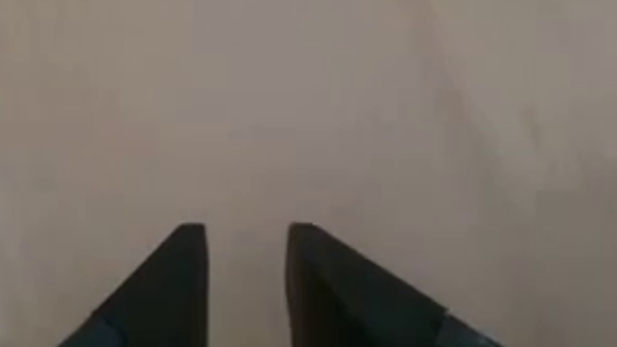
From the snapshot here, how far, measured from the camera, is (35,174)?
0.418 ft

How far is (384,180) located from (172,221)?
0.039 m

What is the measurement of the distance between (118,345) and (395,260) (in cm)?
7.2

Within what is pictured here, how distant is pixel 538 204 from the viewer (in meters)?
0.130

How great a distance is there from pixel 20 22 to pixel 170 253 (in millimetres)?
72

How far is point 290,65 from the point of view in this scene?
0.131 metres

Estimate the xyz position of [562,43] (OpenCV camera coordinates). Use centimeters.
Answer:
(4.5, -2.4, 13.3)

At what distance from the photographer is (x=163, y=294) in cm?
7.5

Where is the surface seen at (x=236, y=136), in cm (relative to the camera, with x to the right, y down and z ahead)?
(-1.4, -0.7, 13.0)

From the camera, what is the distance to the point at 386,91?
0.431 feet

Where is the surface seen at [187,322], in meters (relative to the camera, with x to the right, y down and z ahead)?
(-0.013, 0.015, 0.072)

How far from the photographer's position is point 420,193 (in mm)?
130

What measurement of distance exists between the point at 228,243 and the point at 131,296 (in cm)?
5.4

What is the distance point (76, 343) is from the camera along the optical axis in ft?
0.209

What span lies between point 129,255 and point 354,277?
0.056 meters

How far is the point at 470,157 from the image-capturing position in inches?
5.14

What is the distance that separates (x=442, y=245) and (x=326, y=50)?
0.041m

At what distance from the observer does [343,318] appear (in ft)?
0.278
